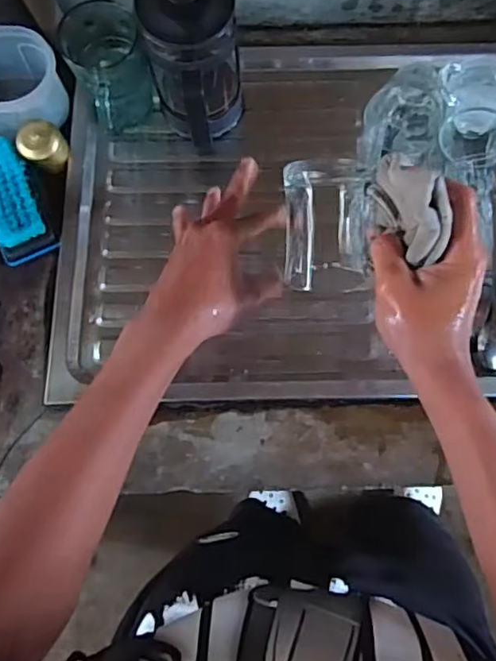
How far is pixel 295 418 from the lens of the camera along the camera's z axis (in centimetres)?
58.2

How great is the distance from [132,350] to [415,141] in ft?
1.353

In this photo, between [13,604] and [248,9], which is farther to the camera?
[248,9]

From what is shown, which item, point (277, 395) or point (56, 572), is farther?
point (277, 395)

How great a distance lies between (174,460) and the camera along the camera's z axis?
576 millimetres

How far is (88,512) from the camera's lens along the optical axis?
403 mm

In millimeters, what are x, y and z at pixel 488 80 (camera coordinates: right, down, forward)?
(259, -269, 602)

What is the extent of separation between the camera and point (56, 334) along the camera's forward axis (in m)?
0.601

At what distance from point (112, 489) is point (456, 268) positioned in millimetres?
276

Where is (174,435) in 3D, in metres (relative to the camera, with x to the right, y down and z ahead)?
(-0.069, 0.097, 0.581)

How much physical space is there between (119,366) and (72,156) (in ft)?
1.045

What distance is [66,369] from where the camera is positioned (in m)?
0.596

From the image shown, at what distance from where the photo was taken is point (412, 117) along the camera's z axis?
630 mm

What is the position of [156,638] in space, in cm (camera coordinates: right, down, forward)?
(-5.4, 18.2, 37.9)

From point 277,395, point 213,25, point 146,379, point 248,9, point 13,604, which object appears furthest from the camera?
point 248,9

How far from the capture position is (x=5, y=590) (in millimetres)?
363

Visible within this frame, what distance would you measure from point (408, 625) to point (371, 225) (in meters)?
0.267

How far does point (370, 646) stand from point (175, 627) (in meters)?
0.118

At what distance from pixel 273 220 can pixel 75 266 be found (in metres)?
0.234

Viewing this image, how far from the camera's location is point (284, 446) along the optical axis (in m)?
0.578

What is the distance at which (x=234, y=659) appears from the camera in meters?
0.371

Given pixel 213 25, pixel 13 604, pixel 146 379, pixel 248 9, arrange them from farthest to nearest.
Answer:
pixel 248 9, pixel 213 25, pixel 146 379, pixel 13 604

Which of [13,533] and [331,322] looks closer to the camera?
[13,533]
